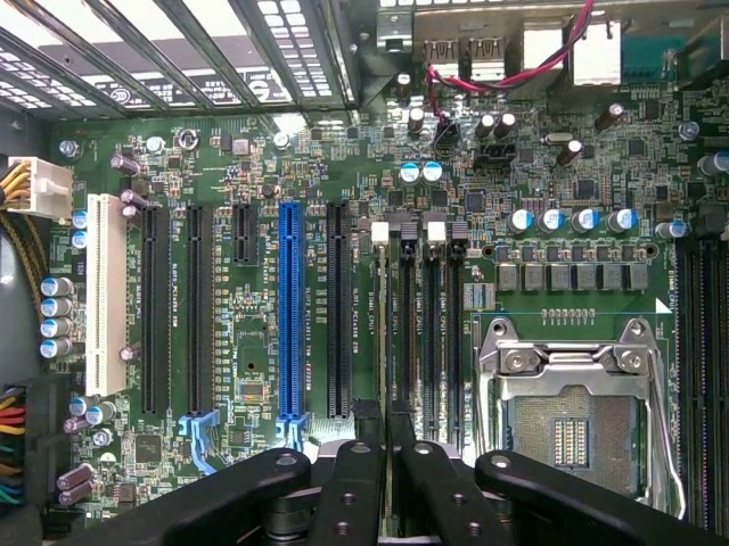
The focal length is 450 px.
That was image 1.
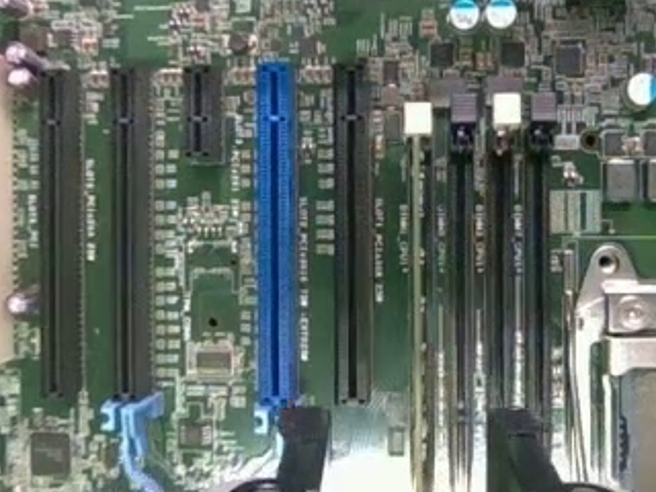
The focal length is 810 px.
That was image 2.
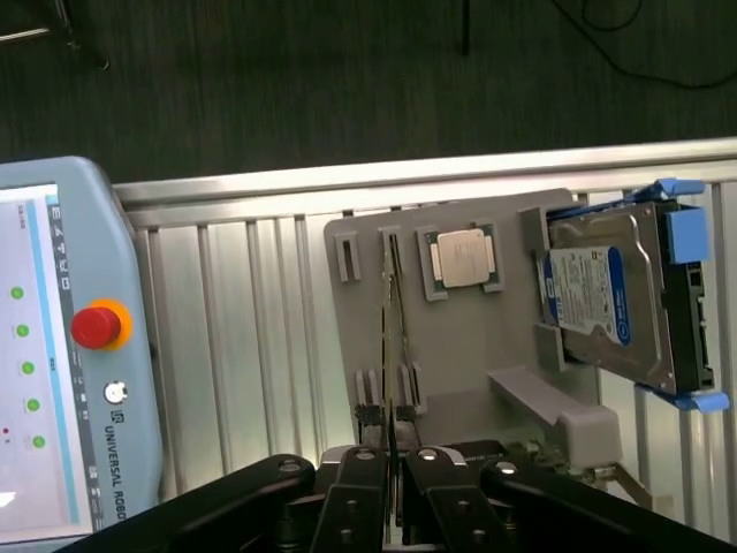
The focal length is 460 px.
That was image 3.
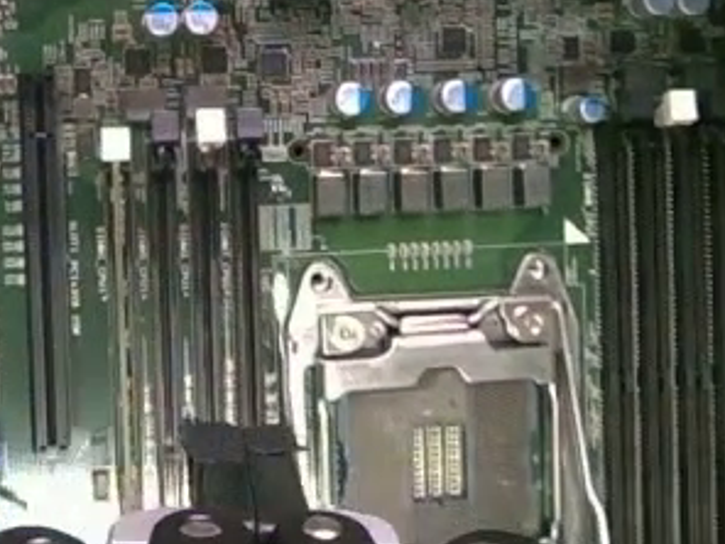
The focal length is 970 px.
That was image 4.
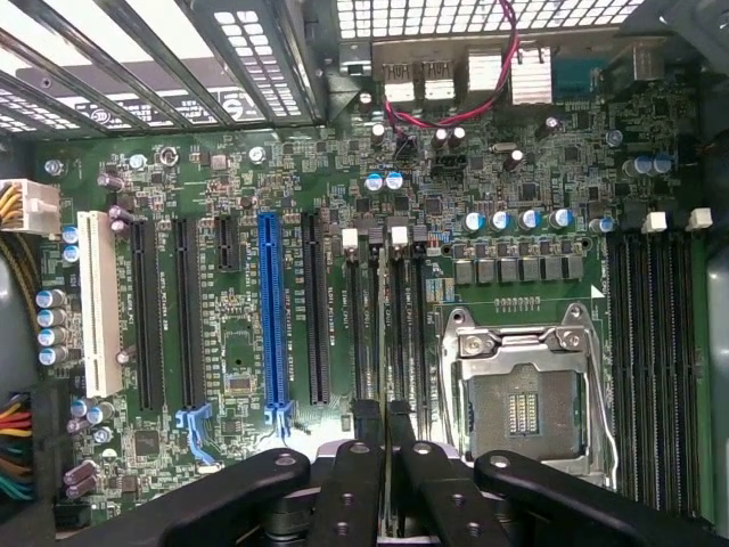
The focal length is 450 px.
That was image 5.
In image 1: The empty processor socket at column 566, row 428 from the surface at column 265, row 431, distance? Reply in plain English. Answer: About 12.7 cm.
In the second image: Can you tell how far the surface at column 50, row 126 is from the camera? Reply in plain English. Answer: 22.4 cm.
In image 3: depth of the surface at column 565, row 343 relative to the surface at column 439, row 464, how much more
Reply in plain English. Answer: By about 23.0 cm.
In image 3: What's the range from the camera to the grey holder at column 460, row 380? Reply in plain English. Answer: 37.3 cm.
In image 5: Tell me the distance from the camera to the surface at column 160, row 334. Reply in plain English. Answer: Around 21.7 cm.
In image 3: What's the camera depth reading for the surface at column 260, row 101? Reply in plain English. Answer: 118.1 cm or so.
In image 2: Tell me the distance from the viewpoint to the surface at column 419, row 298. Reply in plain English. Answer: The camera is 21.6 cm from the surface at column 419, row 298.
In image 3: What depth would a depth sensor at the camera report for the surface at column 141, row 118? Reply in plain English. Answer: Close to 116.7 cm.
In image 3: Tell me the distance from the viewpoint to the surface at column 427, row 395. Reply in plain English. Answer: Roughly 37.2 cm.
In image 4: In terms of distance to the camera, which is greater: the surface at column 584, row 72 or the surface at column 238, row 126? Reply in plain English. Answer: The surface at column 584, row 72, by depth.
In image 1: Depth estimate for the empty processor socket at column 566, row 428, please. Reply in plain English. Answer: That's 18.4 cm.
